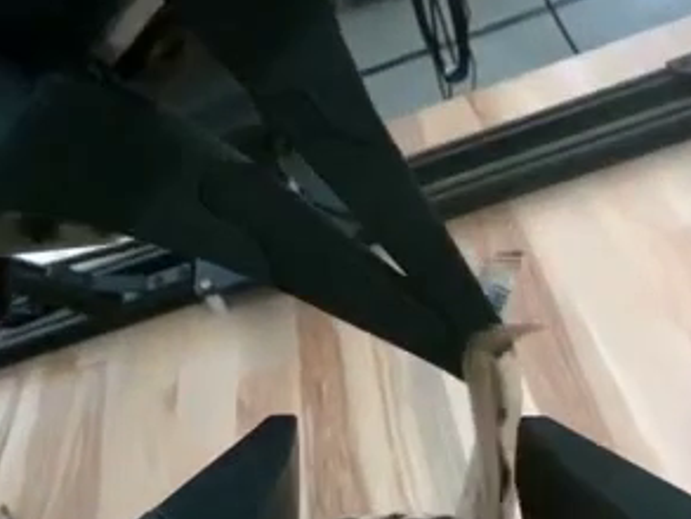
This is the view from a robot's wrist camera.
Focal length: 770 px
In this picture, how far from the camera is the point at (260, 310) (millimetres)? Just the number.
548
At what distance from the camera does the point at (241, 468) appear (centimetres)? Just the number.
8.5
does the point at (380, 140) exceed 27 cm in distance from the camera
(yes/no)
no
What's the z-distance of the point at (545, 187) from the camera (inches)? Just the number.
21.8
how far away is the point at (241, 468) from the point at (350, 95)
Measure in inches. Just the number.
2.2
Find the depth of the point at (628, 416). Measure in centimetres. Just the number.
38.3
